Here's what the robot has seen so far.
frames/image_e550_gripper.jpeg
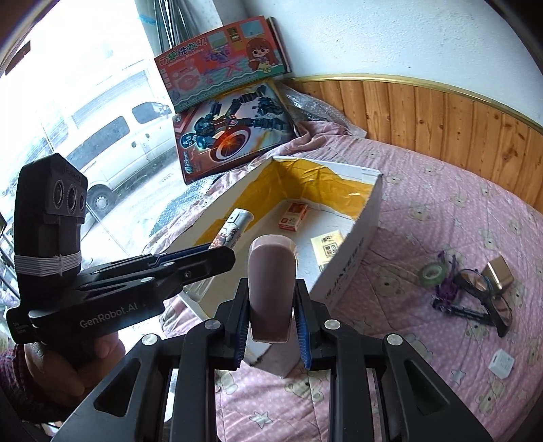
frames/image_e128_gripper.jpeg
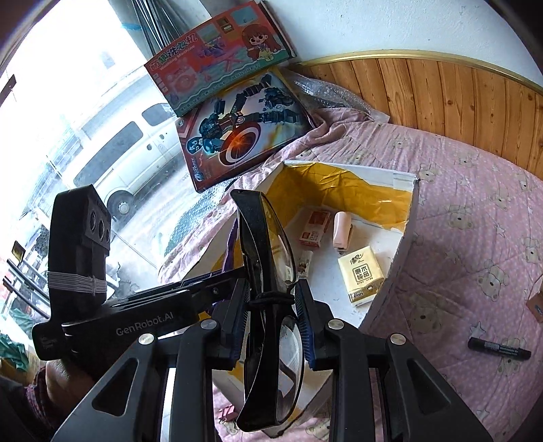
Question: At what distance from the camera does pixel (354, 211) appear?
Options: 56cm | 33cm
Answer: 33cm

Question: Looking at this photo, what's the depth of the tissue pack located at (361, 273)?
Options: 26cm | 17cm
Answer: 26cm

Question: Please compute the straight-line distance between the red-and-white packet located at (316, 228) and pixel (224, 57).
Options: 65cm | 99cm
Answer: 65cm

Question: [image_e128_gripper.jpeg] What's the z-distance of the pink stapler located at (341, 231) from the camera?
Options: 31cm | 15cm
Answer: 31cm

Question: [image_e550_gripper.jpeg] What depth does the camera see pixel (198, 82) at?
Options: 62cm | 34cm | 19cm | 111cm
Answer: 62cm

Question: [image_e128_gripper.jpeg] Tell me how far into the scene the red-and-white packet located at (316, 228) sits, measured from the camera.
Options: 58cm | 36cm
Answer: 36cm

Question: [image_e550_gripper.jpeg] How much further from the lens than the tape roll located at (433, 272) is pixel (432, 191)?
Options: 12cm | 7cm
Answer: 12cm

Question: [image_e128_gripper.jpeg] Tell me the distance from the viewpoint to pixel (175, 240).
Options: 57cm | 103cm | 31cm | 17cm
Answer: 57cm

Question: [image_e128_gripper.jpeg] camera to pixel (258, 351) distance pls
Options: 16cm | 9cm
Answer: 9cm

